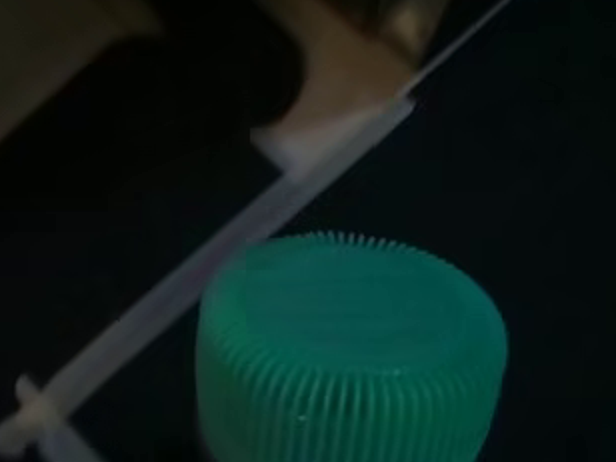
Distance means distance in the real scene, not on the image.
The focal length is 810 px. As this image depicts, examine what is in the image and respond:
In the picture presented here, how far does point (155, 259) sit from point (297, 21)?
24.0 cm

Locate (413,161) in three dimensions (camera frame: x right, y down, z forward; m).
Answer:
(0.086, -0.057, 0.689)

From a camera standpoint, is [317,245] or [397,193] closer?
[317,245]

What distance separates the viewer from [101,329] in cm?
63.5

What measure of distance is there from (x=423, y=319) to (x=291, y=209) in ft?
1.963

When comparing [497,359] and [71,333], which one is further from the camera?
[71,333]

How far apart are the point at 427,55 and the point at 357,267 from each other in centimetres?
59.7

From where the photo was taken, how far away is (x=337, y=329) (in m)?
0.069

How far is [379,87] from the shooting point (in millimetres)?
703

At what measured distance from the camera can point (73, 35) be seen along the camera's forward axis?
69.8cm

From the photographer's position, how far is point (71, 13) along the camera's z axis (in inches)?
27.69

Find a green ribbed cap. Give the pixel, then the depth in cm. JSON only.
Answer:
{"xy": [351, 373], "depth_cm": 6.5}

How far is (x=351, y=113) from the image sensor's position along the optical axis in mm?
696

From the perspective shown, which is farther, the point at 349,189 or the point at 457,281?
the point at 349,189

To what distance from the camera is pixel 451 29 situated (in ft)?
2.141

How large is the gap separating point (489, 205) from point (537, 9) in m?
0.184

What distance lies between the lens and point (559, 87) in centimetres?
71.7

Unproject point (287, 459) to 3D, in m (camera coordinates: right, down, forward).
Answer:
(-0.002, 0.019, 0.067)
